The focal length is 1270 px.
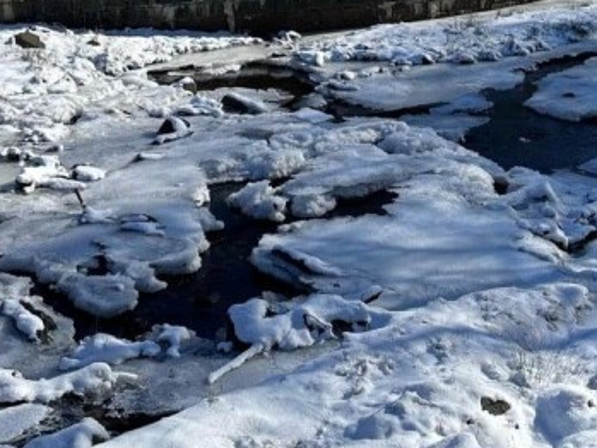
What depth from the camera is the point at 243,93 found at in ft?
35.2

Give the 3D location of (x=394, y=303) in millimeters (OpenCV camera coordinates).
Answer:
(477, 396, 6313)

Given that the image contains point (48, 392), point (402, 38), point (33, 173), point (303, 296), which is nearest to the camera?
point (48, 392)

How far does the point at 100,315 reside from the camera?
6.45 meters

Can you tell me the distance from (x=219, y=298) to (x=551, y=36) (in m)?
7.04

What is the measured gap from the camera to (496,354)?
5691 millimetres

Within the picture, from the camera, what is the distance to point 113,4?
1247cm

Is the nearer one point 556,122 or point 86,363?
point 86,363

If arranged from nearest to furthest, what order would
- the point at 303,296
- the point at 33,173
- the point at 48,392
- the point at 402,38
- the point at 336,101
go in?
the point at 48,392 < the point at 303,296 < the point at 33,173 < the point at 336,101 < the point at 402,38

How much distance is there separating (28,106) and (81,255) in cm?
327

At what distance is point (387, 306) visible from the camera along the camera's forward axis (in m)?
6.28

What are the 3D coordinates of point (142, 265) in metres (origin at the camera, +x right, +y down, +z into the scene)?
(-0.83, 0.22, 6.97)

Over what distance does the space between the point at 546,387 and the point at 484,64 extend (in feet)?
22.0

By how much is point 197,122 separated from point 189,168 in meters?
1.24

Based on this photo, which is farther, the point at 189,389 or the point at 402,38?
the point at 402,38

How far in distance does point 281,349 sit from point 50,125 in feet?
14.2

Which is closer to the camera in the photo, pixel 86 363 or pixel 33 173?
pixel 86 363

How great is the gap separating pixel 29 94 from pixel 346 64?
2939 millimetres

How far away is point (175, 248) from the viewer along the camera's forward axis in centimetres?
722

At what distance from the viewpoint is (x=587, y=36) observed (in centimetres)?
1275

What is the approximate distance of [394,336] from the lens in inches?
231

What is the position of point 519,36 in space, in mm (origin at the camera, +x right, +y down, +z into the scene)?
(2200, -1875, 12501)

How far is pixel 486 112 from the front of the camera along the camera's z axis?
10076mm
